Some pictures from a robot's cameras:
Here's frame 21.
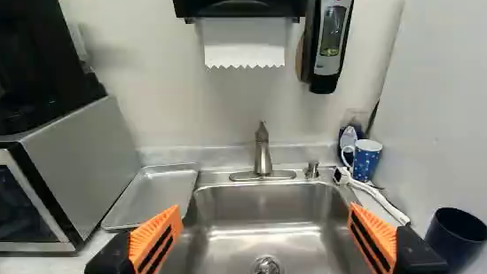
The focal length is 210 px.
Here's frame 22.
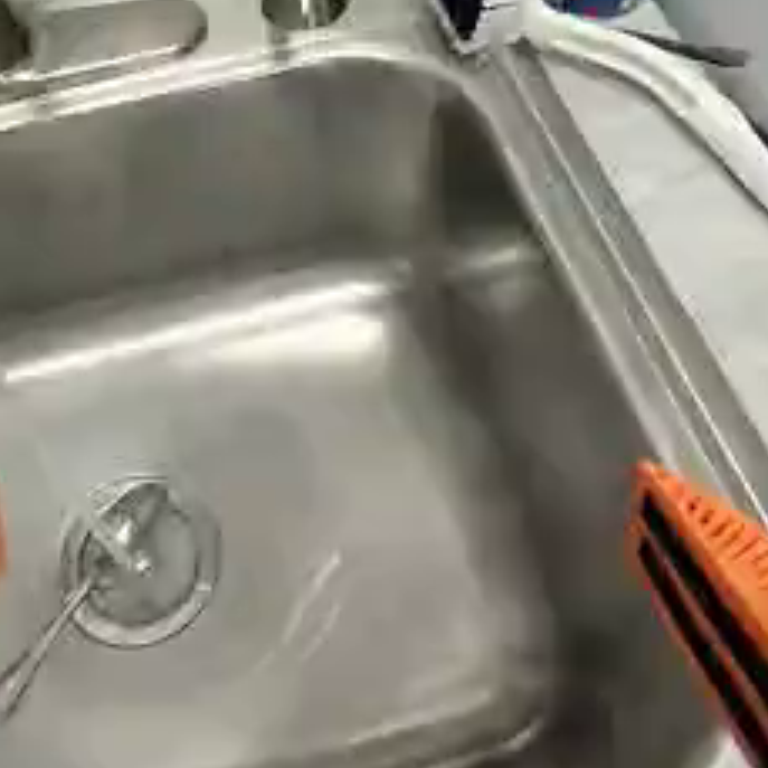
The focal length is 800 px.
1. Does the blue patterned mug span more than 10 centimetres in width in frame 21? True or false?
False.
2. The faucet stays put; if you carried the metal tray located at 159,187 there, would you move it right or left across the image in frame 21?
right
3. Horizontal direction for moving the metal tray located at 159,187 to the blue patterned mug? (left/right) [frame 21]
right
